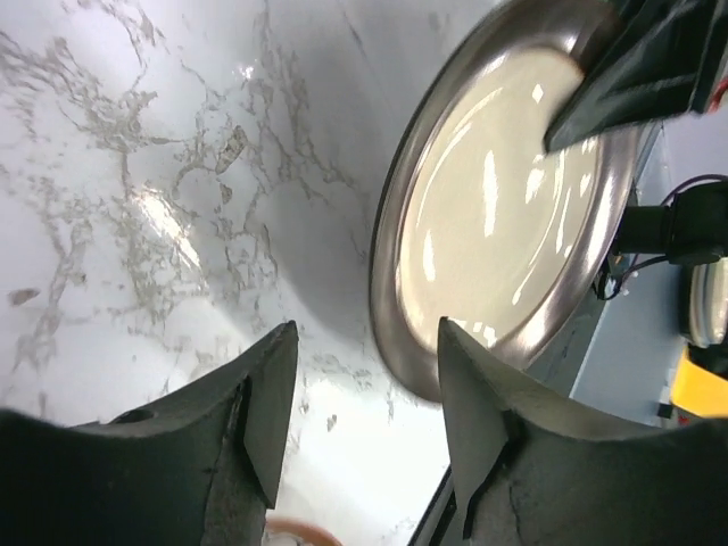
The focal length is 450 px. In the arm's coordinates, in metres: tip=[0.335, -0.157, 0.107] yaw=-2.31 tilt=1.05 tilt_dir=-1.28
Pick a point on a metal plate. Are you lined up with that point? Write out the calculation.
Metal plate: at (575, 27)
Going straight down, the gripper lands at: (234, 306)
Offset right in the picture: about 0.129 m
Offset up in the picture: about 0.139 m
Picture right, in the arm's axes = (cos(yaw), sin(yaw)) = (cos(-2.31), sin(-2.31)) = (-0.674, -0.739)
Picture up, in the arm's axes = (-sin(yaw), cos(yaw)) = (0.739, -0.674)
Move = offset right * picture right + offset up * picture up = 0.129 * (-0.674, -0.739) + 0.139 * (0.739, -0.674) = (0.016, -0.189) m
Goal = tip + move = (0.335, -0.157) + (0.016, -0.189) = (0.351, -0.346) m
Length of the move = sqrt(0.016^2 + (-0.189)^2) = 0.190 m
Lined up (within 0.02 m)? 0.190 >= 0.02, so no
